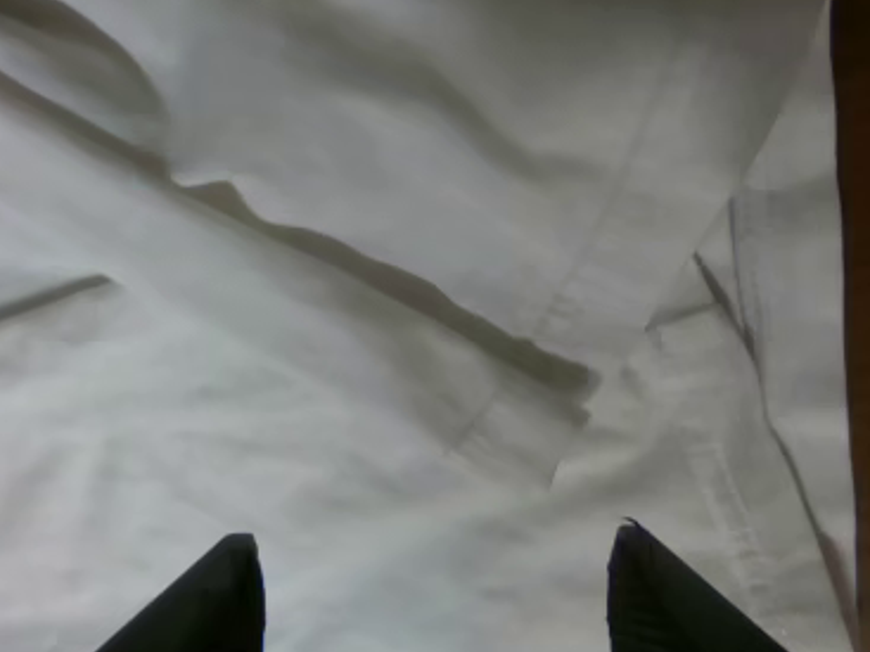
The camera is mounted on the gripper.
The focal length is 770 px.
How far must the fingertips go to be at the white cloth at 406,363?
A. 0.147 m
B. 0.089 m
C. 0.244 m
B
